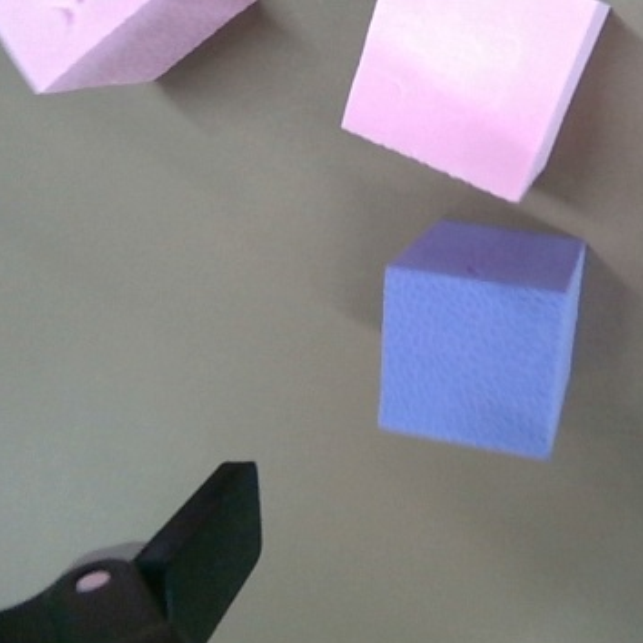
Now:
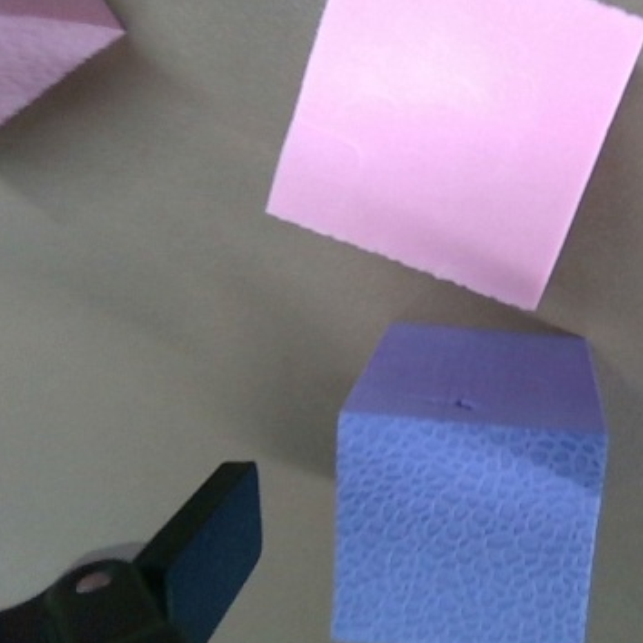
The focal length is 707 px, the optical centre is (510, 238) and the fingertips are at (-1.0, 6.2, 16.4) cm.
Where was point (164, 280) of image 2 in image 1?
[278, 178]
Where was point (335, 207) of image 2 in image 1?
[385, 125]
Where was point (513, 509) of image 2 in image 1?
[501, 343]
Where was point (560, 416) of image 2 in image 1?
[537, 280]
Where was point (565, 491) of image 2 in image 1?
[537, 333]
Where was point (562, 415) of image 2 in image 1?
[539, 279]
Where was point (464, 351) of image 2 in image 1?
[486, 239]
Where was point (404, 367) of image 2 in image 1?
[438, 245]
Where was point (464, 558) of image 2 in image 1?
[466, 375]
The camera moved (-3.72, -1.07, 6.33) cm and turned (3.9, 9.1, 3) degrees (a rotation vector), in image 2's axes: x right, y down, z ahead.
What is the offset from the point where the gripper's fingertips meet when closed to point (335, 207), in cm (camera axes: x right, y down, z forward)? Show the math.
Match in image 1: (385, 125)
Lens distortion: small
Without the rotation = (385, 125) rotated by (-3.9, -9.1, -3) degrees = (262, 180)
Shift in x = 262 - 335 = -73 px
Pixels from centre = 262 - 510 = -248 px
Depth = (focal length * move right - pixels from centre * move ahead) / shift = (707 * (-3.72) - (-248) * 6.33) / (-73) = (-2630.04 - (-1569.84)) / (-73) = -1060.2 / (-73) = 14.5 cm
Right of the camera = (x - centre x) * depth / focal length = (335 - 510) * 14.5 / 707 = -3.6 cm
Down from the camera = (y - centre y) * depth / focal length = (207 - 238) * 14.5 / 707 = -0.6 cm
Offset = (right, down, depth) - fingertips = (-3.6, -0.6, 14.5) - (-1.0, 6.2, 16.4) = (-2.6, -6.8, -1.9) cm
Would closing now pinch that exact spot? no
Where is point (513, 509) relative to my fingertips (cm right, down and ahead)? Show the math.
Match in image 1: (501, 343)
Lens distortion: small
Without the rotation = (501, 343) rotated by (-3.9, -9.1, -3) degrees = (394, 398)
Shift in x = 394 - 513 = -119 px
Pixels from centre = 394 - 510 = -116 px
Depth = (focal length * move right - pixels from centre * move ahead) / shift = (707 * (-3.72) - (-116) * 6.33) / (-119) = (-2630.04 - (-734.28)) / (-119) = -1895.76 / (-119) = 15.9 cm
Right of the camera = (x - centre x) * depth / focal length = (513 - 510) * 15.9 / 707 = 0.1 cm
Down from the camera = (y - centre y) * depth / focal length = (509 - 238) * 15.9 / 707 = 6.1 cm
Offset = (right, down, depth) - fingertips = (0.1, 6.1, 15.9) - (-1.0, 6.2, 16.4) = (1.1, -0.1, -0.5) cm
Would closing now pinch that exact spot? yes
